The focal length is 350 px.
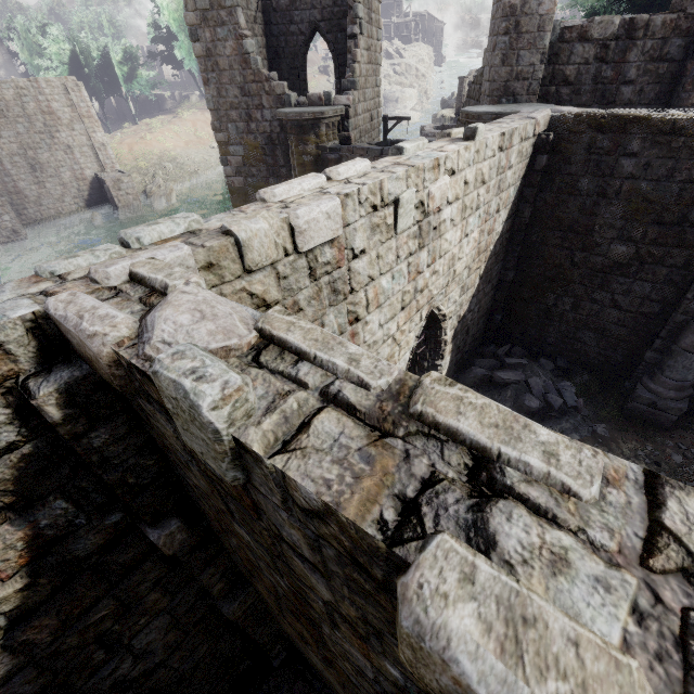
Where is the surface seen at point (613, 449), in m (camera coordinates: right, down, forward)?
(6.44, 2.48, 8.40)

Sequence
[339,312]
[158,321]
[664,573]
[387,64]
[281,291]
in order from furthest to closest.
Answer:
[387,64]
[339,312]
[281,291]
[158,321]
[664,573]

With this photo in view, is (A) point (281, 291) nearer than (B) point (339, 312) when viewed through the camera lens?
Yes

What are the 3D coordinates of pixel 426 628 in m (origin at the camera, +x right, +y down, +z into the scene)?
(0.17, 0.59, 0.73)

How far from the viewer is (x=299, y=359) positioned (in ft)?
4.85

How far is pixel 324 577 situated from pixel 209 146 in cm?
5279

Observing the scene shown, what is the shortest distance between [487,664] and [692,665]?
0.39m

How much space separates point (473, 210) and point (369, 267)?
10.4 feet

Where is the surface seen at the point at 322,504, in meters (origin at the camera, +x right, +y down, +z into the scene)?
(-0.07, 0.45, 0.98)

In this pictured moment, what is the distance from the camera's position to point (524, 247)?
9312 millimetres

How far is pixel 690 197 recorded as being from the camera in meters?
6.98

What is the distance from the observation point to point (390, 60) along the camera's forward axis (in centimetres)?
7056

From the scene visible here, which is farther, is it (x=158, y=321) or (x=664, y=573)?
(x=158, y=321)

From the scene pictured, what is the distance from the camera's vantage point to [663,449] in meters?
8.22

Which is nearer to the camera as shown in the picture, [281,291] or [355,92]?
[281,291]

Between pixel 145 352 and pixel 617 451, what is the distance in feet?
34.0

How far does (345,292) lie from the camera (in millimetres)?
4094

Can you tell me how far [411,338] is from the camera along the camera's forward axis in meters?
6.40

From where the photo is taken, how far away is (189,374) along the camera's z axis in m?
1.18

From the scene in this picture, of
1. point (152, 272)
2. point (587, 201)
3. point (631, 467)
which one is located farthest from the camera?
point (587, 201)

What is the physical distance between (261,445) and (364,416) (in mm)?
354

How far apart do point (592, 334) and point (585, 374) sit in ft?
4.05

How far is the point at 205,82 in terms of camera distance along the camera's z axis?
13.7 metres
